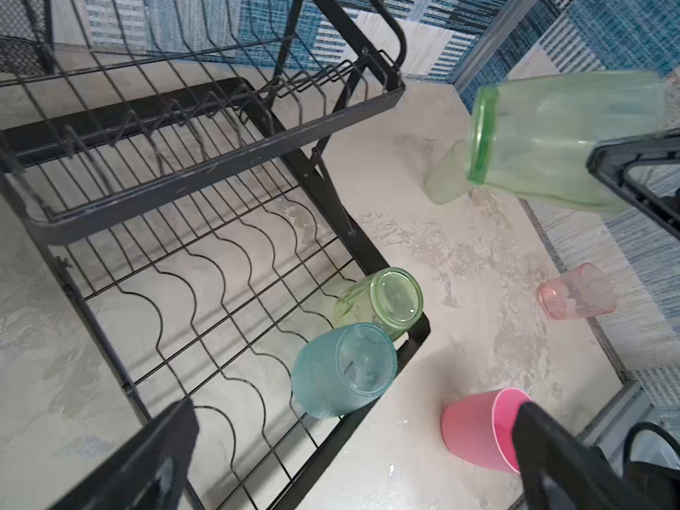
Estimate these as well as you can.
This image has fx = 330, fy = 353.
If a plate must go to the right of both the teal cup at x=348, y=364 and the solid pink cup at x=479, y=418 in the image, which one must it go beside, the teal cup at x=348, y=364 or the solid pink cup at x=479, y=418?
The solid pink cup
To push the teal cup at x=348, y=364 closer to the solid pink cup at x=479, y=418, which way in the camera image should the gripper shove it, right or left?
Right
